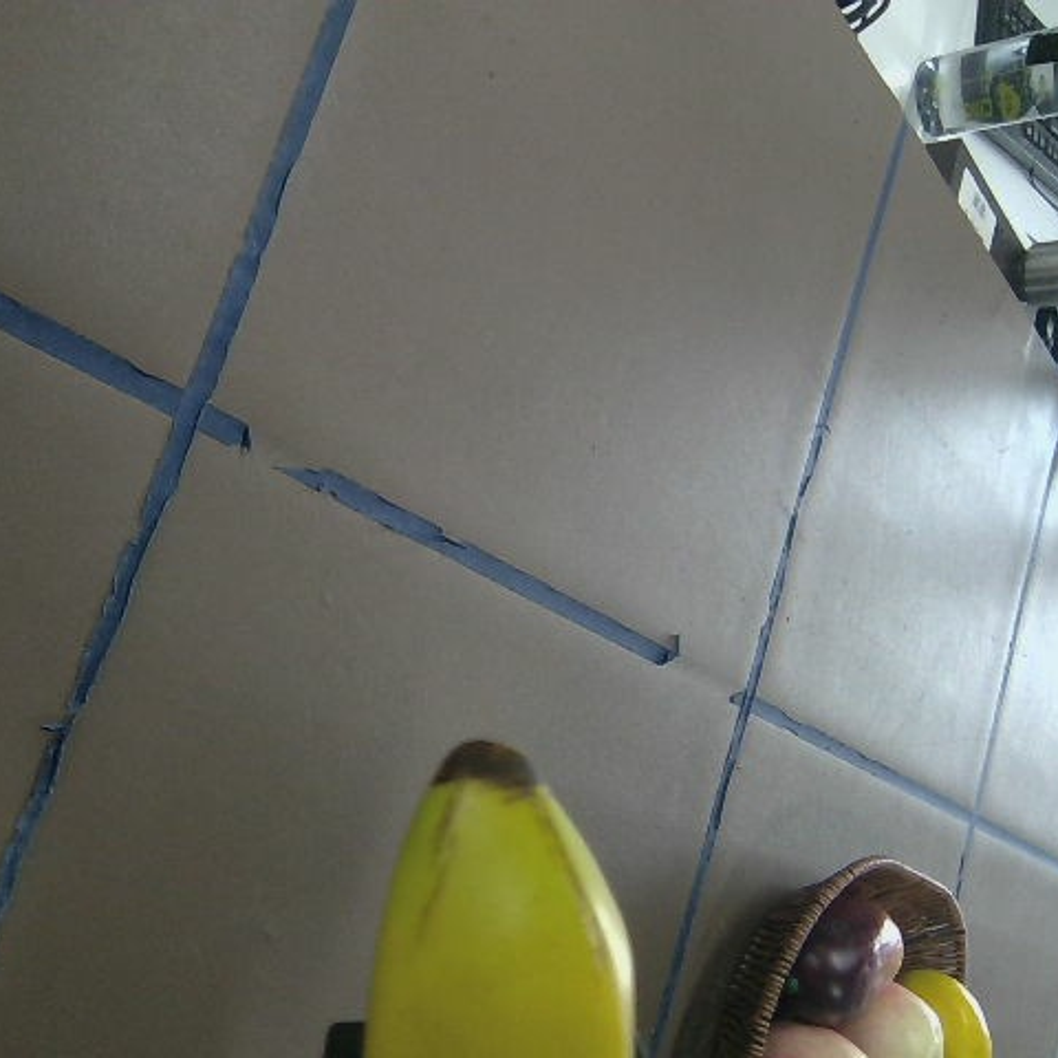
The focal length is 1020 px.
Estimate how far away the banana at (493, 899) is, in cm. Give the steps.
Physical span: about 3.2 cm
Endpoints: (389, 899), (613, 899)
Apparent span = 613 - 389 = 224 px
Depth = focal length * physical span / apparent span = 1020 * 3.2 / 224 = 14.6 cm
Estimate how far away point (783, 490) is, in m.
0.60
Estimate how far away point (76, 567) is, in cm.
32.2
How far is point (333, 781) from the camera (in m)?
0.40
